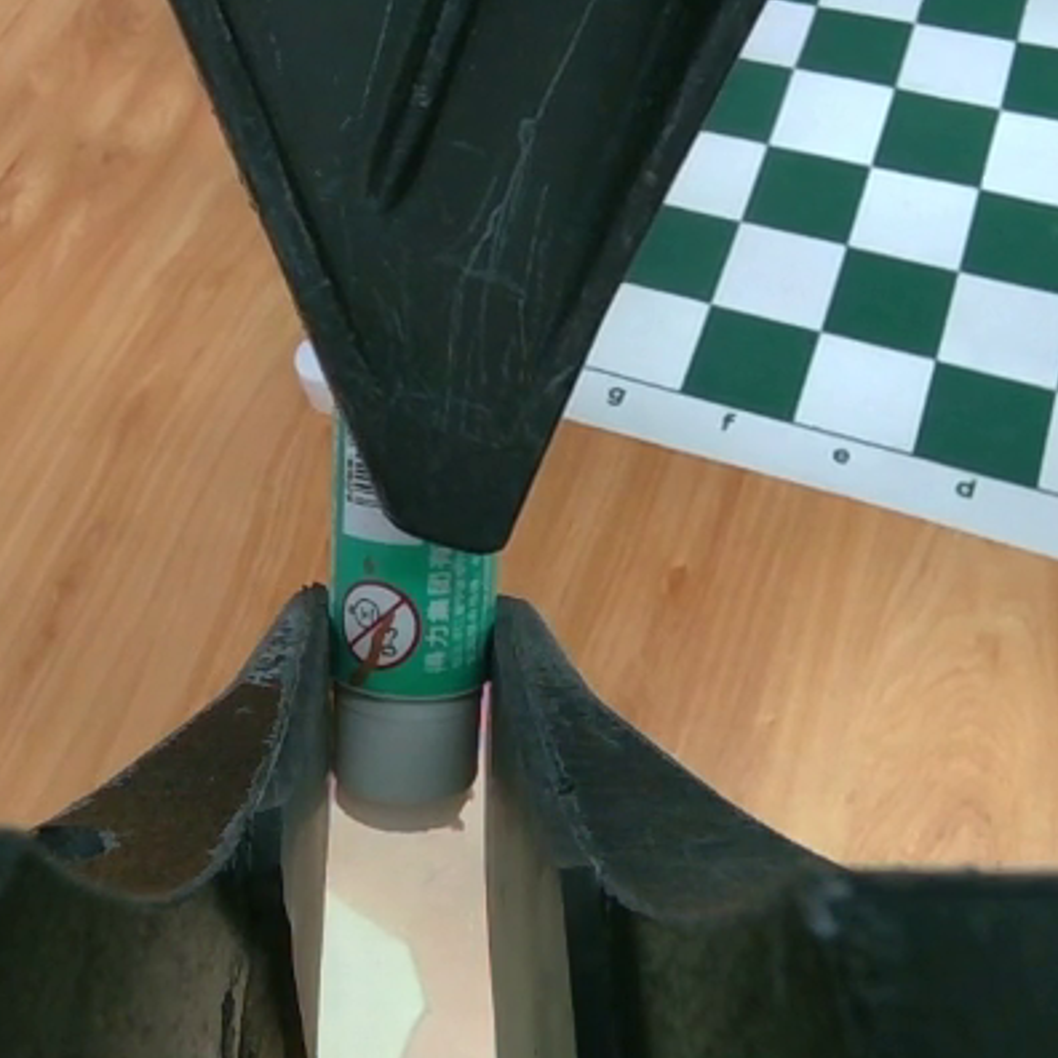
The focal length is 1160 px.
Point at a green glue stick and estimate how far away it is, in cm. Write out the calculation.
Pixel: (418, 594)
Edge pixels: (332, 610), (492, 610)
Size in the image = 492 - 332 = 160 px
Real size ~ 1.8 cm
Distance from the camera = focal length * real size / size in the image = 1160 * 1.8 / 160 = 13.1 cm
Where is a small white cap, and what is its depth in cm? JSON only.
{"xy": [410, 741], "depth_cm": 12.9}
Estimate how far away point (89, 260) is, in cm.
43.5
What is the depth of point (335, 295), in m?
0.106
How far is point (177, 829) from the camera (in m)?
0.077
